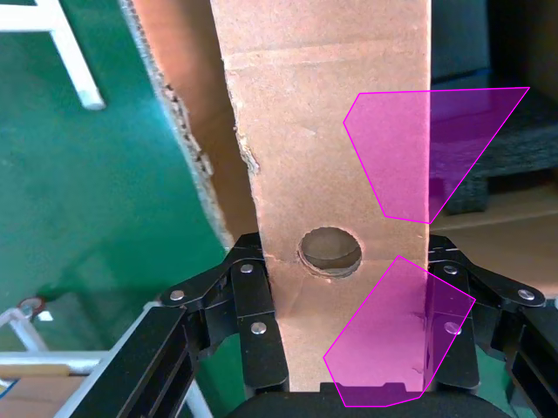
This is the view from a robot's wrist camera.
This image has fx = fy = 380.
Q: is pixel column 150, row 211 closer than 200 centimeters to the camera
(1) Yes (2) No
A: 1
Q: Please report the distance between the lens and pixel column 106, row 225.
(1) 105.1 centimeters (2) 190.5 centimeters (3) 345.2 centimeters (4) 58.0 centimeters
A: 1
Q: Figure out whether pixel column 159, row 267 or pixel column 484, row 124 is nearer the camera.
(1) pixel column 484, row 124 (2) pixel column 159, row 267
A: 1
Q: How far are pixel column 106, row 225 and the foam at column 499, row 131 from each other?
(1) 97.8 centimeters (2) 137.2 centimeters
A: 1
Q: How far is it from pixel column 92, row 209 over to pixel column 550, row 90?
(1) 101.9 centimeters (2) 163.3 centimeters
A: 1
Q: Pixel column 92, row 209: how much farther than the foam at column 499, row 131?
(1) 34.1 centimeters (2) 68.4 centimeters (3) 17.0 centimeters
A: 2
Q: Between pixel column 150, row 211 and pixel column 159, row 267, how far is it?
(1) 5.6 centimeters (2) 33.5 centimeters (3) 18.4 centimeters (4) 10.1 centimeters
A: 3
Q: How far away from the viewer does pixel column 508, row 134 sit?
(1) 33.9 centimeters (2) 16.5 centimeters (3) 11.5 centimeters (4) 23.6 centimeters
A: 1
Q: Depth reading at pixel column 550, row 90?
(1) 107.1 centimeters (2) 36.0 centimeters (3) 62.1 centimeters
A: 2
